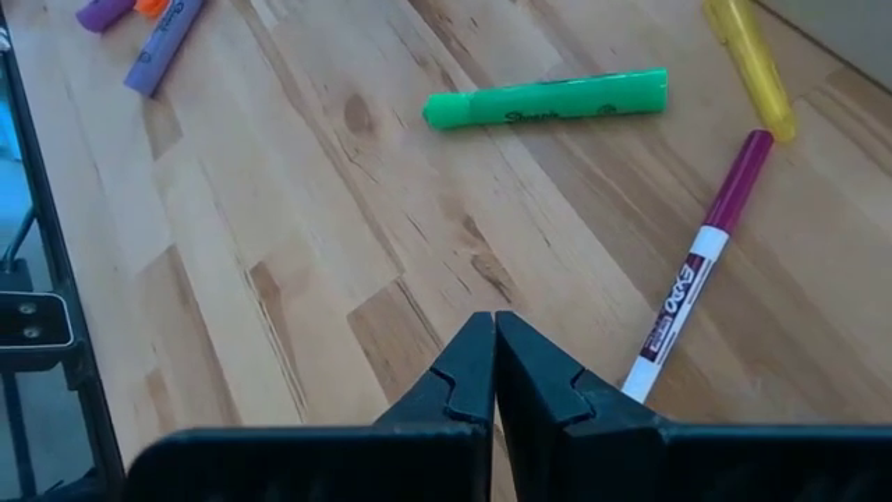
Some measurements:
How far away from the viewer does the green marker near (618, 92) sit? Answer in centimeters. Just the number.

21.0

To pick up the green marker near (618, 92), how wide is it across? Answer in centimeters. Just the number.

1.7

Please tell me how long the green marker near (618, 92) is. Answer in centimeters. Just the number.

11.9

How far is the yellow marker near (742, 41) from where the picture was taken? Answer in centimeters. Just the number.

20.1

